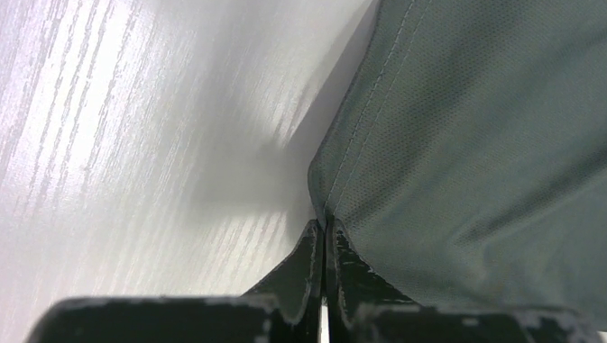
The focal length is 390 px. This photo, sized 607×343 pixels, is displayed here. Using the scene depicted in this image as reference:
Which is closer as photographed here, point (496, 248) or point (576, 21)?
point (576, 21)

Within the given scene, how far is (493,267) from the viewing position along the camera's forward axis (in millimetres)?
198

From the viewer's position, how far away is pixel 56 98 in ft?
0.41

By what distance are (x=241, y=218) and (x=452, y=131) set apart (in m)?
0.09

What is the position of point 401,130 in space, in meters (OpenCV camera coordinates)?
(0.040, -0.016, 0.155)

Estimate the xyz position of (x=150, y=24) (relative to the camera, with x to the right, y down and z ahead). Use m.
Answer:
(-0.047, -0.045, 0.124)

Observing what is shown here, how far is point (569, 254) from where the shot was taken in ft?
0.72

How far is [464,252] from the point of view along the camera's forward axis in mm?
185

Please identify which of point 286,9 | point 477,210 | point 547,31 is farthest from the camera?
point 477,210

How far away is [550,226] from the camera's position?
20.4 centimetres

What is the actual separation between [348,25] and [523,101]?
88 mm

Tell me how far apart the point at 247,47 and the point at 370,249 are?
97 mm

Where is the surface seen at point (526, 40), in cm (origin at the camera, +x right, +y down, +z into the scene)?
(9.1, -5.3, 15.3)

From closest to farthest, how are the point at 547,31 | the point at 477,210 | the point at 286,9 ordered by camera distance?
the point at 286,9 → the point at 547,31 → the point at 477,210

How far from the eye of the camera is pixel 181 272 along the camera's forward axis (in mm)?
159

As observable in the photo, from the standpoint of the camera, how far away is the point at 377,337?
3.1 cm

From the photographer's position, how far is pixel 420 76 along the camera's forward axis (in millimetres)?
151

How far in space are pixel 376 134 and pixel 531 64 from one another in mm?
75

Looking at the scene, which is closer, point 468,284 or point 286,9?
point 286,9

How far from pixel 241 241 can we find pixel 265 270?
1.9cm

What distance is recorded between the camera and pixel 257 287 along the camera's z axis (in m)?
0.09

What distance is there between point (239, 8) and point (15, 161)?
8.5 centimetres

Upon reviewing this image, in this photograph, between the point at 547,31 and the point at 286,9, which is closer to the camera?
the point at 286,9
